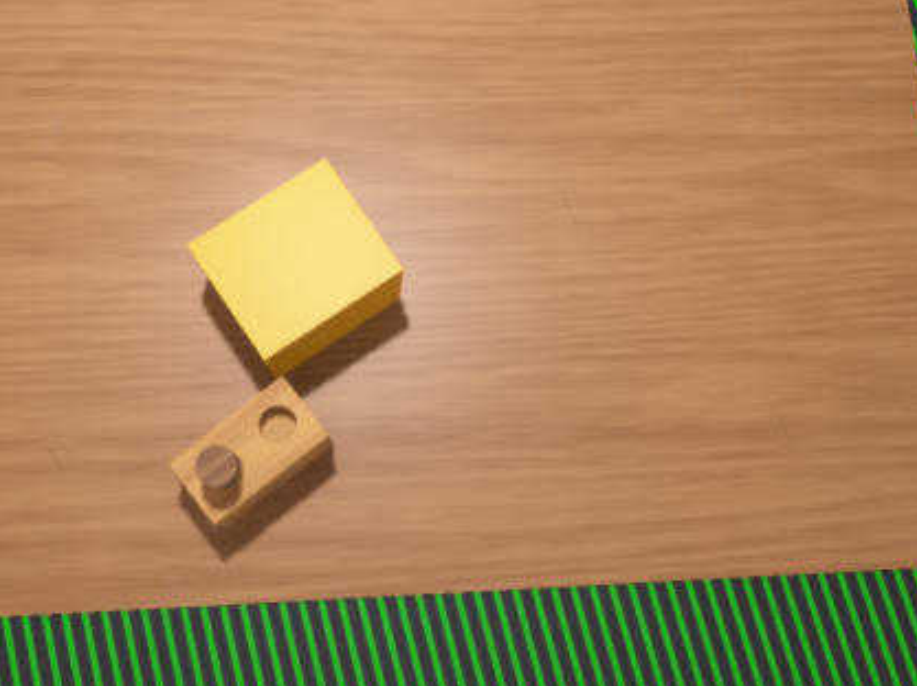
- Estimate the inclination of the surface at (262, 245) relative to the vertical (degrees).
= 90
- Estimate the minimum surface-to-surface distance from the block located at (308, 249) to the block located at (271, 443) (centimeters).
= 0.7
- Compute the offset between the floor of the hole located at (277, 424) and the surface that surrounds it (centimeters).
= 0.9
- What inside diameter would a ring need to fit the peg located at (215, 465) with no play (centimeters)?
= 1.7
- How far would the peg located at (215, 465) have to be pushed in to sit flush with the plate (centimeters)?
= 2.0
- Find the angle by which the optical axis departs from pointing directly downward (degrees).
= 13
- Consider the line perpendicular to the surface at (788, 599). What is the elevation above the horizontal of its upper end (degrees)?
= 90
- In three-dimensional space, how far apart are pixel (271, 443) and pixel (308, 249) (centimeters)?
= 8.5
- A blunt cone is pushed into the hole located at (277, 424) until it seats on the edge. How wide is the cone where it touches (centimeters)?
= 1.7
